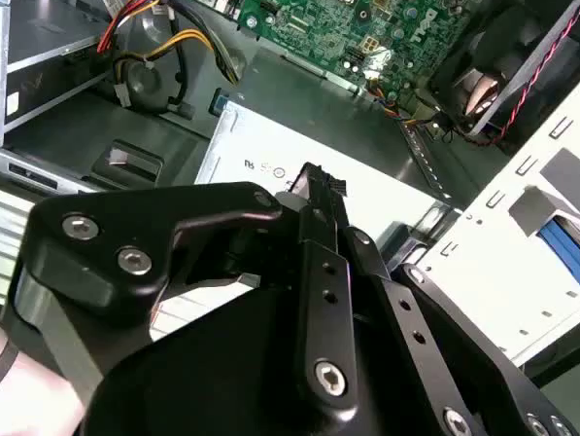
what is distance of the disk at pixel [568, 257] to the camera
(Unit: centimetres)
32.6 centimetres
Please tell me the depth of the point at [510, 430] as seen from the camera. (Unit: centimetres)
7.8 centimetres
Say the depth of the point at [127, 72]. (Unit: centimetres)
32.8 centimetres
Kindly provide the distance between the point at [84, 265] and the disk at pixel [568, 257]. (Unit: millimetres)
378 millimetres
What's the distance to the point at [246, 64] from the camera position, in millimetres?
325 millimetres
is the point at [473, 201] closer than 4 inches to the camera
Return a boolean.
False
